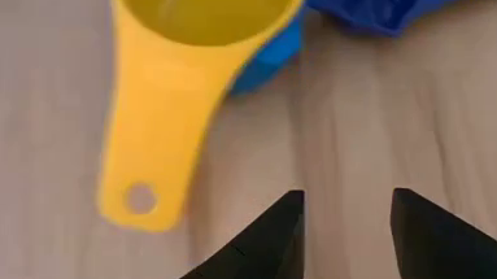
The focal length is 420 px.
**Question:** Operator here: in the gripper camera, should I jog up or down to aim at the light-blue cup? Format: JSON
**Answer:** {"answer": "up"}

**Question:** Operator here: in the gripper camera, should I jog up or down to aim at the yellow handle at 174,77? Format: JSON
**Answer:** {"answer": "up"}

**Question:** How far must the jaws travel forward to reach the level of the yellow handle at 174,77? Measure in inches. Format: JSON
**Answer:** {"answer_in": 1.9}

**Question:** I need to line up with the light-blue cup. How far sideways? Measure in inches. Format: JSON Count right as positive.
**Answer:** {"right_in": -0.9}

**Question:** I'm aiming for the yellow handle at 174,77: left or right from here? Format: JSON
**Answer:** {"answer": "left"}

